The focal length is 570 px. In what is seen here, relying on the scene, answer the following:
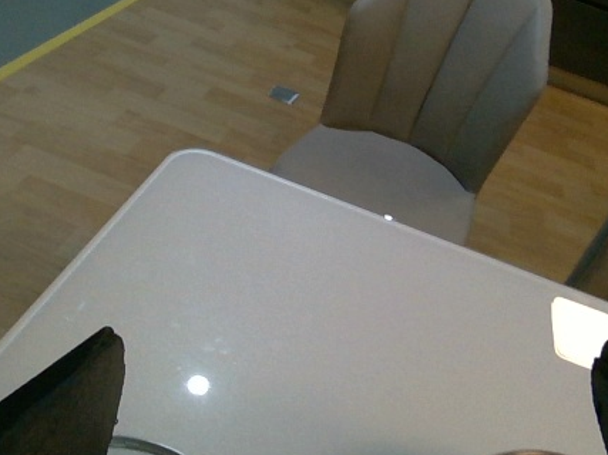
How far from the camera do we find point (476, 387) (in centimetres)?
59.0

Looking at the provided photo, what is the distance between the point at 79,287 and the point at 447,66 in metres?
1.09

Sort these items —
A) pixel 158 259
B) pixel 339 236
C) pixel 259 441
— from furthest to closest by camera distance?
pixel 339 236 > pixel 158 259 > pixel 259 441

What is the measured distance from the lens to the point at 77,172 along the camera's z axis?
1816 millimetres

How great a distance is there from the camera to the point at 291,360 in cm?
56.1

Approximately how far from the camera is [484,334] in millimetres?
650

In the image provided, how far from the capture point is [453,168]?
4.692 feet

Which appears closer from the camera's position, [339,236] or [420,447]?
[420,447]

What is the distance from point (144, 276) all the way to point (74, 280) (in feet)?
0.22

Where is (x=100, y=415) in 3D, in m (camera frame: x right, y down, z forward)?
(-0.032, 0.030, 0.090)

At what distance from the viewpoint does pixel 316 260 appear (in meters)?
0.67

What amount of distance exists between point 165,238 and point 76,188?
125.3 cm

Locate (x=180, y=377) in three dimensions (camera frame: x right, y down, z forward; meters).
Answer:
(-0.113, 0.137, 0.518)

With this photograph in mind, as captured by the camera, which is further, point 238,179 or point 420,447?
point 238,179

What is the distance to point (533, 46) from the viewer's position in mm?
1231

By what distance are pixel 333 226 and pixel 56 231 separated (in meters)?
1.16

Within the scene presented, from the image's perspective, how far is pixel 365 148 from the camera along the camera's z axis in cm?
143.1

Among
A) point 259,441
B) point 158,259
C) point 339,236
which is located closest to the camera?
point 259,441

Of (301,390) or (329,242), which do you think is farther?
(329,242)

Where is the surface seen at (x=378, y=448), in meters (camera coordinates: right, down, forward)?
(0.067, 0.200, 0.510)

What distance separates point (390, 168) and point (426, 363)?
2.782 ft

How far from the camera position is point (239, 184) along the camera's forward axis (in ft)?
2.43

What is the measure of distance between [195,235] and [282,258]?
0.340 ft
